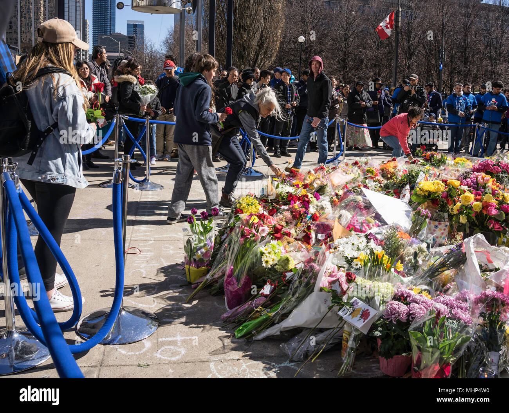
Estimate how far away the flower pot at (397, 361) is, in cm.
289.8
